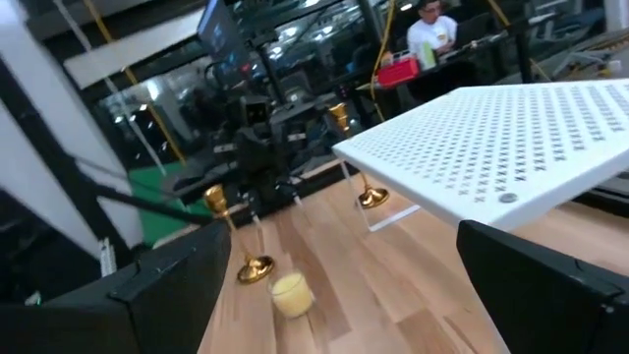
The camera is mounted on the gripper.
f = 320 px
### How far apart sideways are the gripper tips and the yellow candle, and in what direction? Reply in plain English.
It comes to 1.8 inches to the left.

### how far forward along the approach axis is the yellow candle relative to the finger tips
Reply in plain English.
Around 8.7 inches to go.

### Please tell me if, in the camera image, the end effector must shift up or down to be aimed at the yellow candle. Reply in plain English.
That's a move down.

